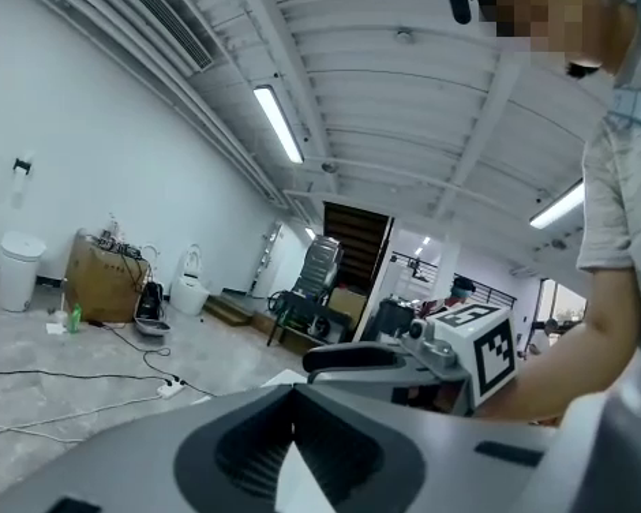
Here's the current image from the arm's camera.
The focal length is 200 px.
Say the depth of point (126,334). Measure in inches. About 47.8 inches.
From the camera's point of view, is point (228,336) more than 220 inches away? no
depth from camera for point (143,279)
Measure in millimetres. It's roughly 1519 millimetres from the lens.
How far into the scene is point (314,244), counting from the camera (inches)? Looks like 146.5 inches.
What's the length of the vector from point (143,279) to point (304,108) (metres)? ~2.363 metres
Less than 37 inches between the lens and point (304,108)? no
